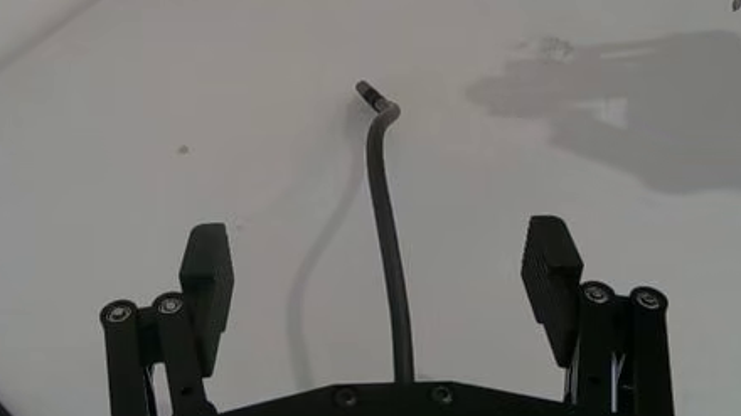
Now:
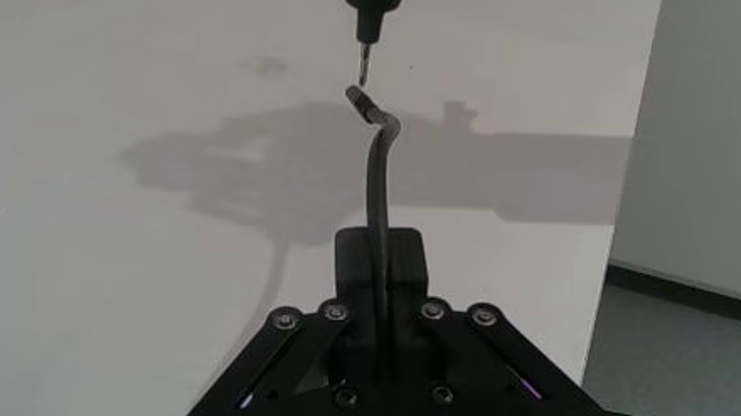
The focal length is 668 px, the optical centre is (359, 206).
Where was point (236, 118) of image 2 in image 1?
[513, 116]
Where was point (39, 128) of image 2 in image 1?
[290, 128]
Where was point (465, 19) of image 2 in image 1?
out of view
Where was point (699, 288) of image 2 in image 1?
out of view
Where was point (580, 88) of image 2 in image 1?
out of view
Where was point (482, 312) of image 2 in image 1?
on the gripper
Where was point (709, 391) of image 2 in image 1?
out of view
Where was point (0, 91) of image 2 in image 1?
[252, 86]
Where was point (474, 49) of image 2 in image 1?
out of view
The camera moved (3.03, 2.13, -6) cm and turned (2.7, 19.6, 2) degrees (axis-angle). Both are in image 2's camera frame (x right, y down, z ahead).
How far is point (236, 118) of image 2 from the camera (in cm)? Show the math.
Same point in image 1: (513, 116)
Lens distortion: small
Corrected for the turn = (513, 116) rotated by (-2.7, -19.6, -2) degrees = (279, 148)
Shift in x = 279 - 236 = 43 px
Pixels from centre = 279 - 359 = -80 px
Depth = (focal length * move right - pixels from centre * move ahead) / shift = (668 * 3.03 - (-80) * (-6)) / 43 = (2024.04 - 480) / 43 = 1544.04 / 43 = 35.9 cm
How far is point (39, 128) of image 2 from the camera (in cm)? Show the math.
Same point in image 1: (290, 128)
Lens distortion: small
Corrected for the turn = (290, 128) rotated by (-2.7, -19.6, -2) degrees = (39, 161)
Shift in y = 161 - 128 = 33 px
Pixels from centre = 161 - 206 = -45 px
Depth = (focal length * move down - pixels from centre * move ahead) / shift = (668 * 2.13 - (-45) * (-6)) / 33 = (1422.84 - 270) / 33 = 1152.84 / 33 = 34.9 cm
